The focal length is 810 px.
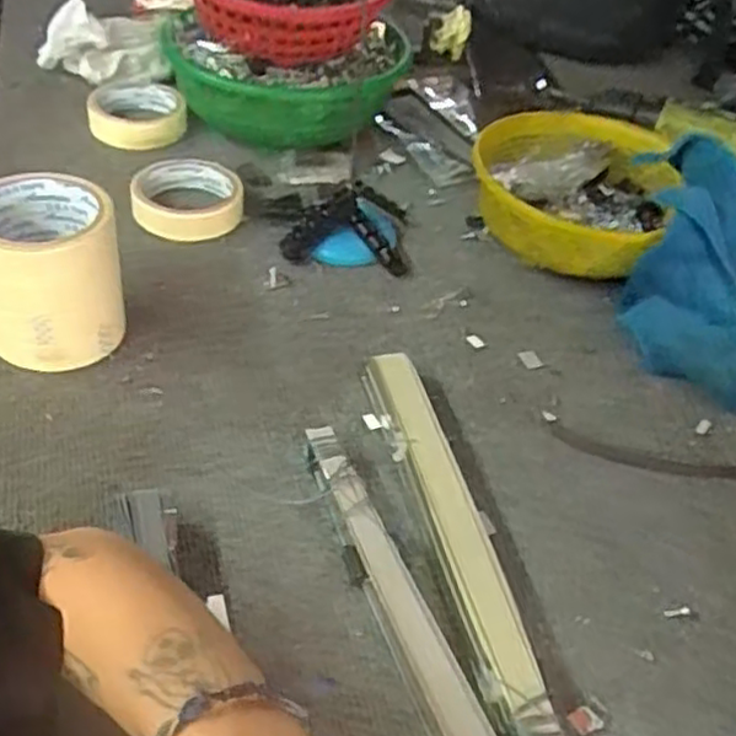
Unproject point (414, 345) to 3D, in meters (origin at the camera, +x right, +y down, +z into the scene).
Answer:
(0.033, -0.014, 0.612)

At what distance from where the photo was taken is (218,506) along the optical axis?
46.8 centimetres

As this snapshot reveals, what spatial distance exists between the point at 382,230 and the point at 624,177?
0.236 meters

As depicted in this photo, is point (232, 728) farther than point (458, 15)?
No

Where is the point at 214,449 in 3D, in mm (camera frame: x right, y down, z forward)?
(-97, 51, 504)

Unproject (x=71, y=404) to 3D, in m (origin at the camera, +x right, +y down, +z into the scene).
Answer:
(-0.194, 0.024, 0.517)

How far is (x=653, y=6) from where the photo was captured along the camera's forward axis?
1128mm

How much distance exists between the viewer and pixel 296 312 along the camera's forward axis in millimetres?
630

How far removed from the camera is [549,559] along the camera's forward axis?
48.0cm

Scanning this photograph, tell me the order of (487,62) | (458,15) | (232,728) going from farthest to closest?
(487,62) > (458,15) > (232,728)

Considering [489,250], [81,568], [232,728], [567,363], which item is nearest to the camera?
[232,728]

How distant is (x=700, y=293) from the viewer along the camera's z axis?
64.5 centimetres

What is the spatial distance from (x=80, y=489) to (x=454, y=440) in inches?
9.57

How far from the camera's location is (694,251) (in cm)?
64.5

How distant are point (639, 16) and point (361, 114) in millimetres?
523

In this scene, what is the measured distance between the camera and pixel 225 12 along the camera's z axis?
686 millimetres

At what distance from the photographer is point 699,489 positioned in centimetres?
54.3

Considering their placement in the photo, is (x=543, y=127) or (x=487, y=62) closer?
(x=543, y=127)

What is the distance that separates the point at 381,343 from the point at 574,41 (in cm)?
70.7

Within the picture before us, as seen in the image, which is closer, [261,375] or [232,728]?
[232,728]

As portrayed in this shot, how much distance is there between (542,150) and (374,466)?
0.371 meters

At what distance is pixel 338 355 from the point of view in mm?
594

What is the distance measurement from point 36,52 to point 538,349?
579mm
